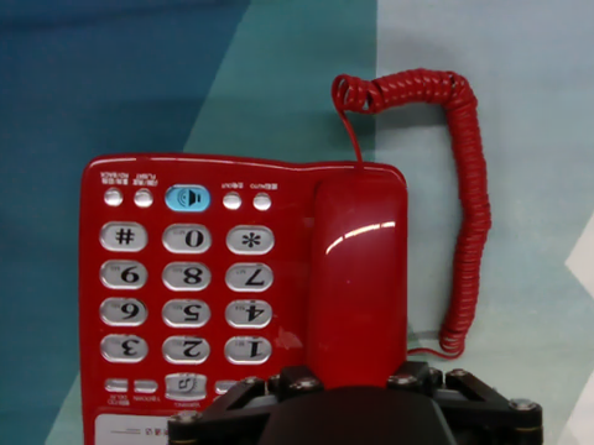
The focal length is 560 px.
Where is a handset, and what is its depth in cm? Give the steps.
Position in the image: (355, 351)
Edge pixels: (311, 278), (406, 278)
Size in the image = 406 - 311 = 95 px
True size ≈ 4.6 cm
Depth = focal length × true size / size in the image = 560 × 4.6 / 95 = 27.1 cm
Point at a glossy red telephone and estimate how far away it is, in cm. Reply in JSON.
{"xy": [243, 251], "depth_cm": 27.3}
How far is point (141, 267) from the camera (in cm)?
27.2
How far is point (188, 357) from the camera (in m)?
0.278
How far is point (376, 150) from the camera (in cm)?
29.6
